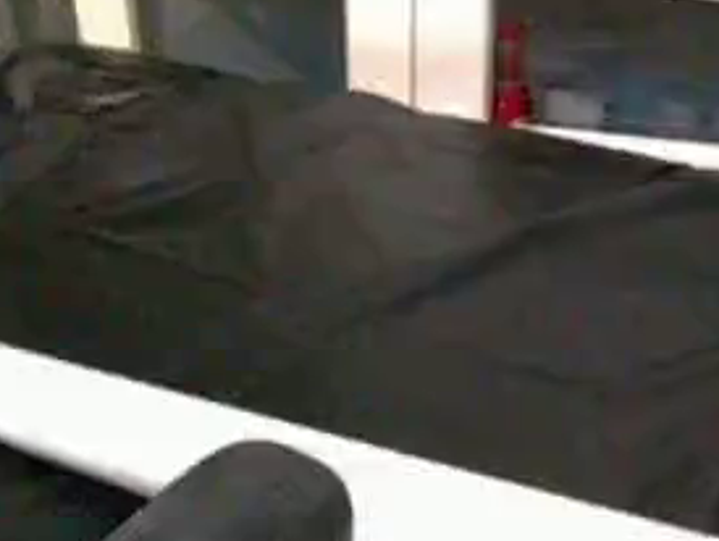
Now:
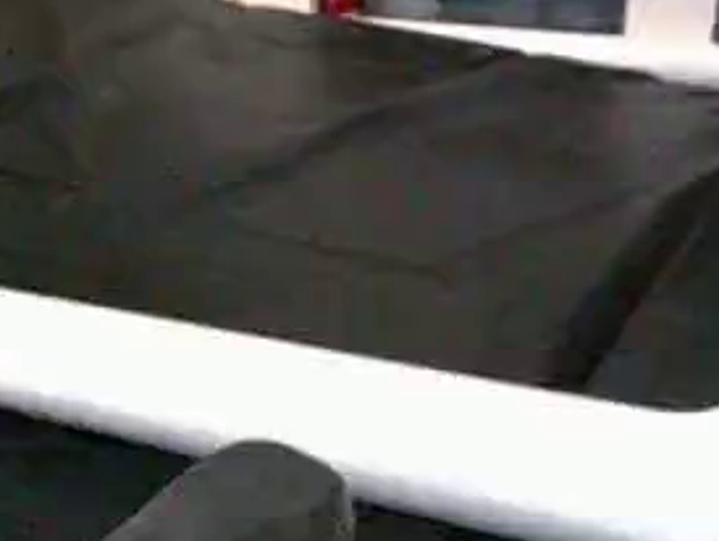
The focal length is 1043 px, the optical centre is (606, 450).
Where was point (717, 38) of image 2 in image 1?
out of view
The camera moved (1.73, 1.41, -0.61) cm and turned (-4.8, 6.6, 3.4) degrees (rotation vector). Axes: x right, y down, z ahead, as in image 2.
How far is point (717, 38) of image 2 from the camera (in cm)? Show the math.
Match in image 1: out of view, so can't triangulate
Estimated depth ≈ 69.4 cm
